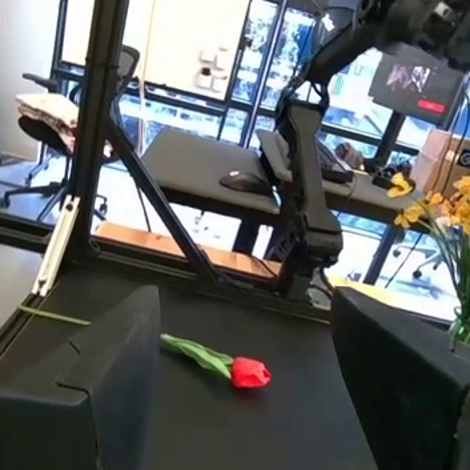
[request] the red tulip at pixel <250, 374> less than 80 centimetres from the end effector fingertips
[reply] yes
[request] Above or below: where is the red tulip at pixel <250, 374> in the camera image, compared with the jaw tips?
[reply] below
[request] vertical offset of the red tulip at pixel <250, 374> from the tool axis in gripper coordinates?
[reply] down: 28.4 centimetres
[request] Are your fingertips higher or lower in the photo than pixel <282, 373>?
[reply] higher
